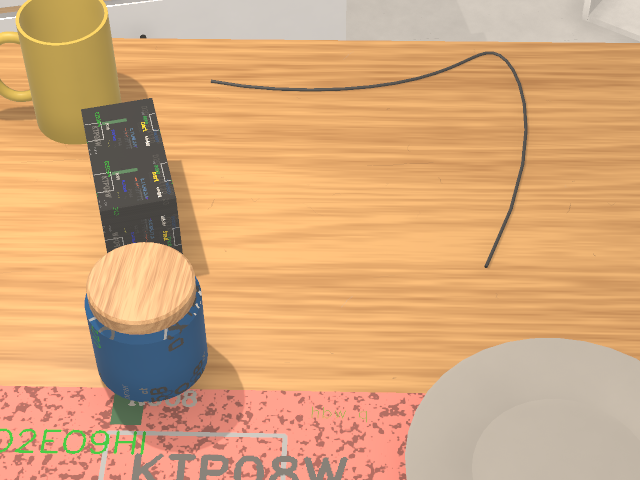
Relative to the camera, the jar at (146,322) sits at a depth of 943 mm.
The box at (131,175) is at a depth of 1072 mm.
The distance between the camera and the spot at (345,172) comes out to 1180 mm.
A string stretched from the box at (131,175) to the spot at (120,31) would measure 681 mm.
The distance between the lens and the spot at (445,71) is 1271 mm.
Of the spot at (120,31) and the spot at (550,463), the one with the larger depth is the spot at (120,31).
